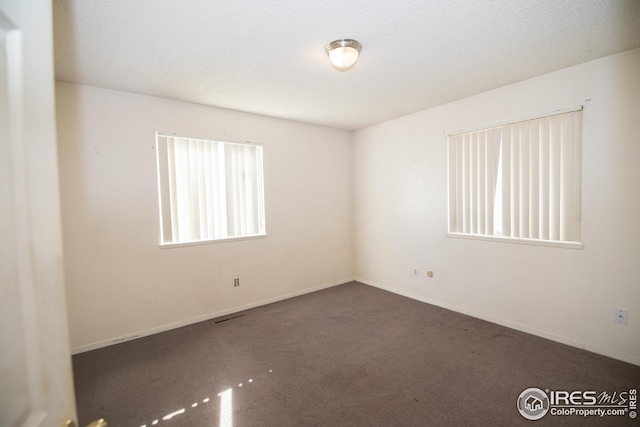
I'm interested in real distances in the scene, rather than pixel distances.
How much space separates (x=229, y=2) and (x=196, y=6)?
21 centimetres

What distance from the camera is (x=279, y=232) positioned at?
13.4ft

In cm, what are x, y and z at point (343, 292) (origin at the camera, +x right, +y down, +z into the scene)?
(36, 121, 436)

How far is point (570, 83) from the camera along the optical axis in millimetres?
2592

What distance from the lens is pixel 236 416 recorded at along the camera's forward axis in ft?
6.25

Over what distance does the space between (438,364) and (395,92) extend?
2709mm

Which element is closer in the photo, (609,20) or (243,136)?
(609,20)

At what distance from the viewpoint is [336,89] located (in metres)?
2.98

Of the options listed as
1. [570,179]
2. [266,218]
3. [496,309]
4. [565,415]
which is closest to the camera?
[565,415]

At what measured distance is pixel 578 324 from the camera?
263cm

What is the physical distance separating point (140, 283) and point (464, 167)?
3.92m

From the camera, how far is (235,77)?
8.70 feet

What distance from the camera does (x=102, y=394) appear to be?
7.03ft

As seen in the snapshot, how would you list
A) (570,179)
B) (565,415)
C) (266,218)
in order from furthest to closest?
(266,218) → (570,179) → (565,415)

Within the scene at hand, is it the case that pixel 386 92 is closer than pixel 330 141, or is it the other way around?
pixel 386 92

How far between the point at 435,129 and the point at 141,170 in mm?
3515

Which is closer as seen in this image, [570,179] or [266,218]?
[570,179]

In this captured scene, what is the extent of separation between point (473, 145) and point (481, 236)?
1073 millimetres

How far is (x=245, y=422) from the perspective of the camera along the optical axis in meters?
1.85

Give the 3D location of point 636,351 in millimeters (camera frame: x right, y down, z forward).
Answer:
(2598, 1133, 2334)

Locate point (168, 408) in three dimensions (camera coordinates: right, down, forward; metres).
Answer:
(-1.06, 1.37, 1.99)

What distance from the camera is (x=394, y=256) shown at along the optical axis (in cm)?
430

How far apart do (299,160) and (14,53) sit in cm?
375
